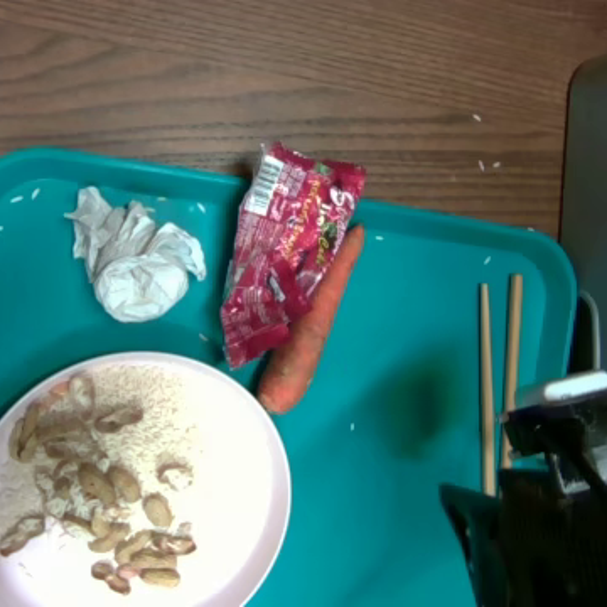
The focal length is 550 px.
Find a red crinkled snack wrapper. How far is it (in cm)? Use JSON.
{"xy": [300, 199], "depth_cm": 31.7}
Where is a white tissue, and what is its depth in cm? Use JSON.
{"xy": [140, 258], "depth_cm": 29.8}
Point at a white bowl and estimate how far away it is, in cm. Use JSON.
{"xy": [42, 575], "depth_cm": 31.8}
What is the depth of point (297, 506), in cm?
36.3
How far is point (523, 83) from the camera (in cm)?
39.2
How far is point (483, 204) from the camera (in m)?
0.390
